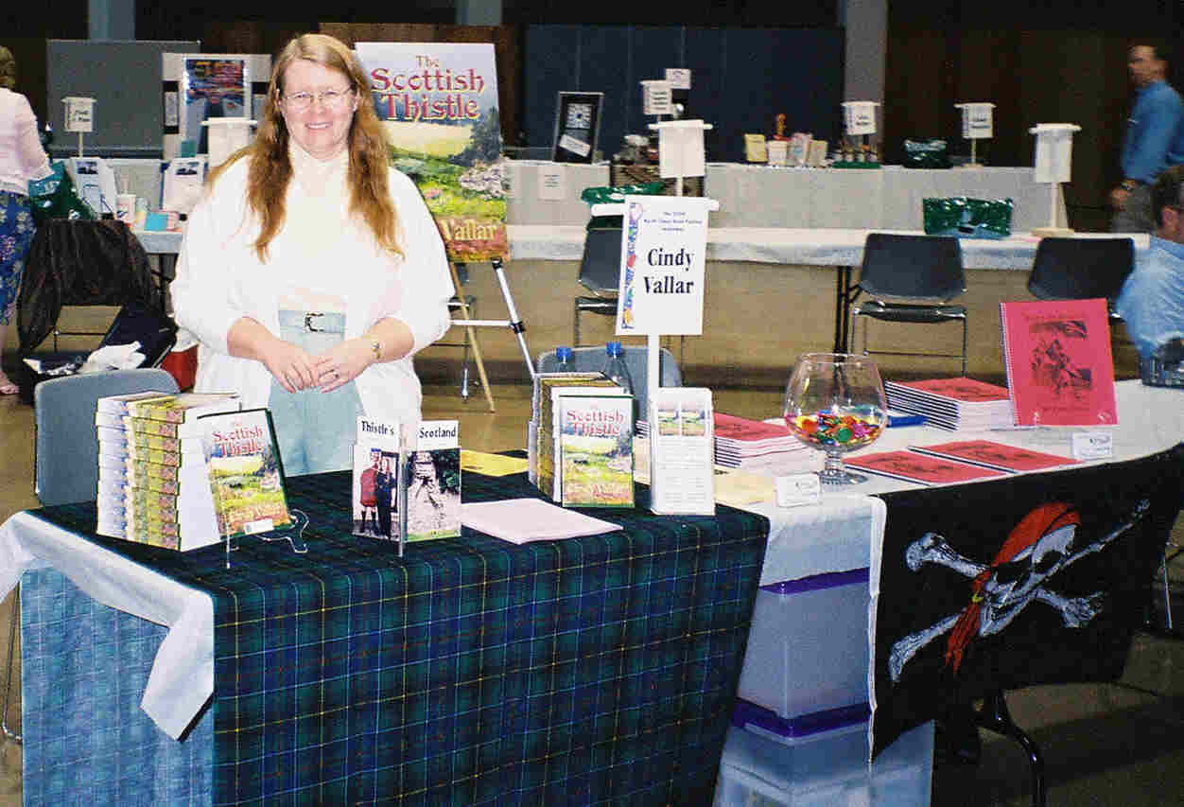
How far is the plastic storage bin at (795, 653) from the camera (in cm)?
242.0
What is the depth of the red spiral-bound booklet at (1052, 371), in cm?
302.9
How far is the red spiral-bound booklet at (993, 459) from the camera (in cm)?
277.3
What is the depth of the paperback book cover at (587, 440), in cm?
240.0
